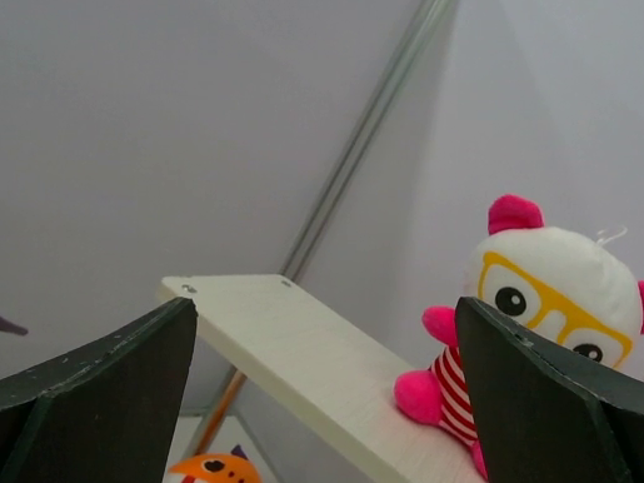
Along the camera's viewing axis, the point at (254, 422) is eighty-nine centimetres out.
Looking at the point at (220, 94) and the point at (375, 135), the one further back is the point at (375, 135).
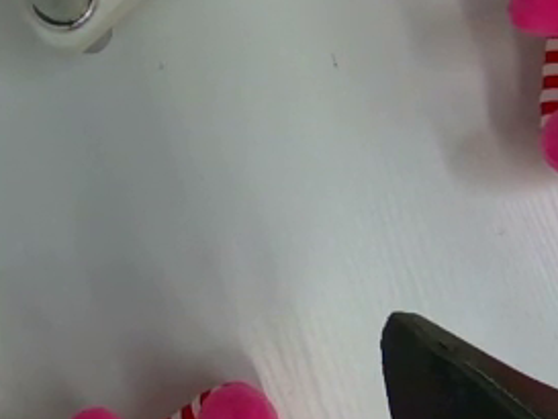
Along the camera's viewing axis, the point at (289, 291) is forty-one centimetres out.
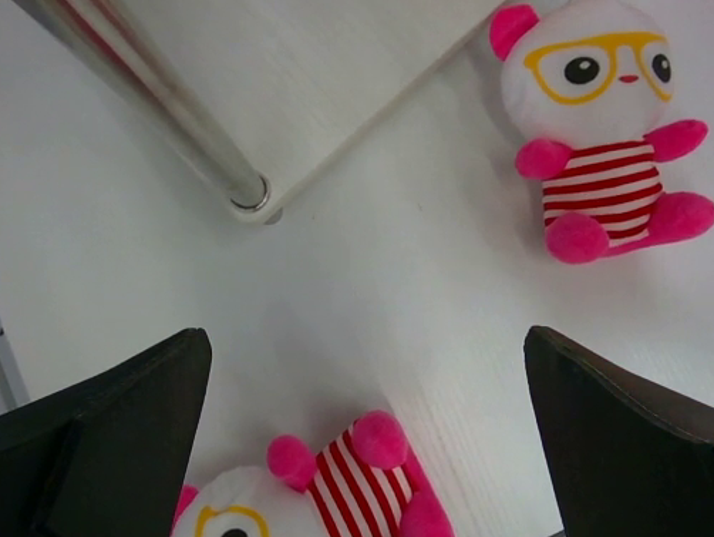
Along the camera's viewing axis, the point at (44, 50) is forty-eight centimetres out.
